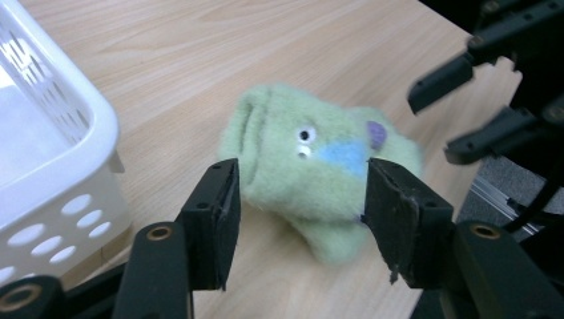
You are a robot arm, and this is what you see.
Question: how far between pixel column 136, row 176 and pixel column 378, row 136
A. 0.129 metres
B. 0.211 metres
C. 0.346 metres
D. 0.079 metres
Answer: A. 0.129 metres

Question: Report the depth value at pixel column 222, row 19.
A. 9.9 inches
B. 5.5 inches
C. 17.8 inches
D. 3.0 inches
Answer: A. 9.9 inches

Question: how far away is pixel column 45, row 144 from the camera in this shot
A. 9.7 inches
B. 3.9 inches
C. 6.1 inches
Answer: C. 6.1 inches

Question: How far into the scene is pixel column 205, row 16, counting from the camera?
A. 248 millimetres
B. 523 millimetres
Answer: A. 248 millimetres

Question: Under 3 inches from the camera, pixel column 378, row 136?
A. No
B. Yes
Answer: A. No

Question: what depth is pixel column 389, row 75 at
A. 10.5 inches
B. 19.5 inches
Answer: A. 10.5 inches

